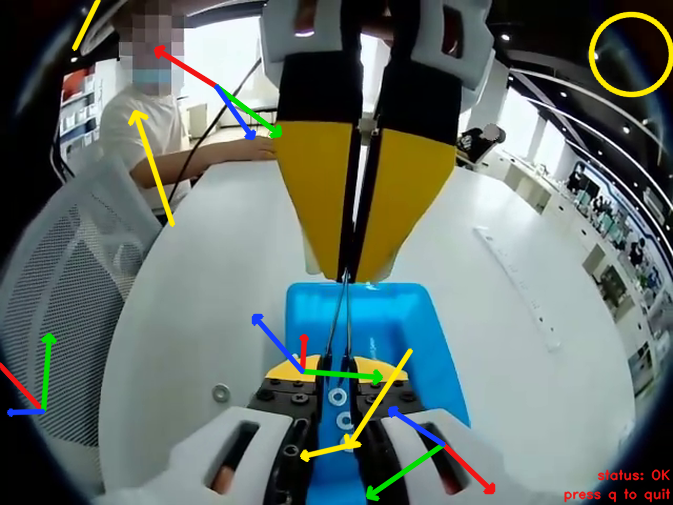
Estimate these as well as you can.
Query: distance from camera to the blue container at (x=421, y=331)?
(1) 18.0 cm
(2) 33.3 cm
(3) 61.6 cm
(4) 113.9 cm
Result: 1
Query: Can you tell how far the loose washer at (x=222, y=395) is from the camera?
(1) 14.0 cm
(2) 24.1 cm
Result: 1
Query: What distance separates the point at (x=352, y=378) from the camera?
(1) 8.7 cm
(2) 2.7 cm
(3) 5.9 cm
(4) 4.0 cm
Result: 1
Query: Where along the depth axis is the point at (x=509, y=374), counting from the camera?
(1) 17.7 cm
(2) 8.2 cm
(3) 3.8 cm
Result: 1
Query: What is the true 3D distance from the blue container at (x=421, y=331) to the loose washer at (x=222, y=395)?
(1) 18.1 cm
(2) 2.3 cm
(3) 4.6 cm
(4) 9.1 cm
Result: 1
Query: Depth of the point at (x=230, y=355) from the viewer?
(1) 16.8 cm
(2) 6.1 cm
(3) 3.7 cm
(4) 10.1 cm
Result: 1
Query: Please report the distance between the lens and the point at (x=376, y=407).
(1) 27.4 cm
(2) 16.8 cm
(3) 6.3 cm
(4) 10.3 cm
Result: 3
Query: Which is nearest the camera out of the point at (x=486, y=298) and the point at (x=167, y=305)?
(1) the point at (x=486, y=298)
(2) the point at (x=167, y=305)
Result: 2
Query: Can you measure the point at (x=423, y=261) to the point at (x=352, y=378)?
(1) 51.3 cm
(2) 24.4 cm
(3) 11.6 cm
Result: 2
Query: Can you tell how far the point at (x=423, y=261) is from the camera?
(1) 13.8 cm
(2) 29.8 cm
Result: 2
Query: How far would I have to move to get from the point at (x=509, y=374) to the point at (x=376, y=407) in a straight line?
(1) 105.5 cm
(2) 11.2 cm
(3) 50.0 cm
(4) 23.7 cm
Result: 4
